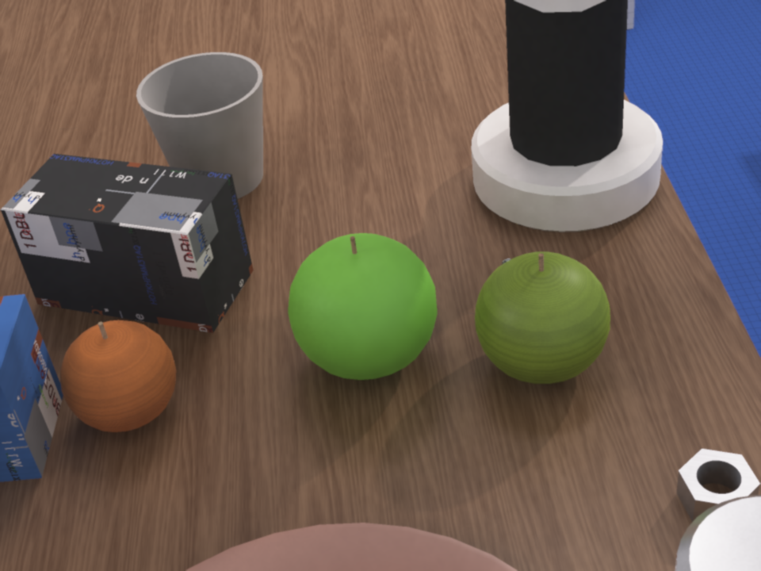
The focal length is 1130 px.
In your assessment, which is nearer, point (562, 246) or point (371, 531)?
point (371, 531)

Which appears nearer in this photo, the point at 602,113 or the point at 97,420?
the point at 97,420

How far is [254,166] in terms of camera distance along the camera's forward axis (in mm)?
775

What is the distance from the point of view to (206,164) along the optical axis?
0.752 meters

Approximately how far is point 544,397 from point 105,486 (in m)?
0.237

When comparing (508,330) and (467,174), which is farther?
(467,174)

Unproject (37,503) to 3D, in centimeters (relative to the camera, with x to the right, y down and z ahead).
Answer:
(-17.8, 11.3, 58.8)

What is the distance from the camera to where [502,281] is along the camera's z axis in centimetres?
59.0

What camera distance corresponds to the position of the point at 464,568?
51.3cm

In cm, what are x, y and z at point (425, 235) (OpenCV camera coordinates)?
(2.9, -3.2, 72.7)

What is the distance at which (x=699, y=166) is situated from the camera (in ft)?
7.430

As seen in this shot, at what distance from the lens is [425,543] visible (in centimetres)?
52.4

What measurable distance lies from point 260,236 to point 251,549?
265mm

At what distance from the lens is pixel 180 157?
75.2 centimetres

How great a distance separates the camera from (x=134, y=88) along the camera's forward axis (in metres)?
0.917

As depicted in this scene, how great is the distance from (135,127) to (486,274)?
32.9cm

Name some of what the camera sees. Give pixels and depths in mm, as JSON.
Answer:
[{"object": "box", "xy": [131, 240], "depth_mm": 646}, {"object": "cup", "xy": [214, 131], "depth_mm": 732}]

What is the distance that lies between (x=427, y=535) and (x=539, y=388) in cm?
12.3
